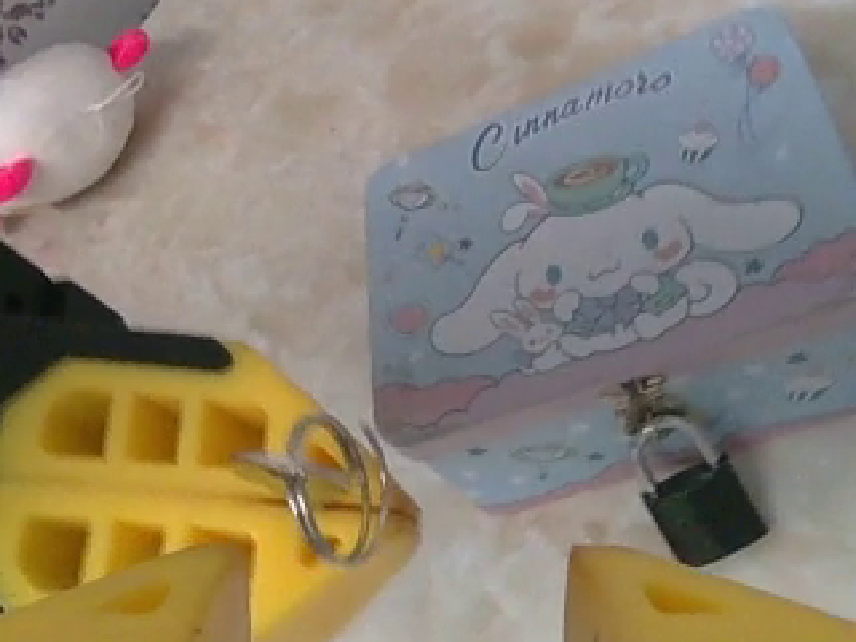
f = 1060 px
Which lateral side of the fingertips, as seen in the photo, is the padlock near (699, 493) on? Right
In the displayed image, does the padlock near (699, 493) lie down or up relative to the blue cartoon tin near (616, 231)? Down
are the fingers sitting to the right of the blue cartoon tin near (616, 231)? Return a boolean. False
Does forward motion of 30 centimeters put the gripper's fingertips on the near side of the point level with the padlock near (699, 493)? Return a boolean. False
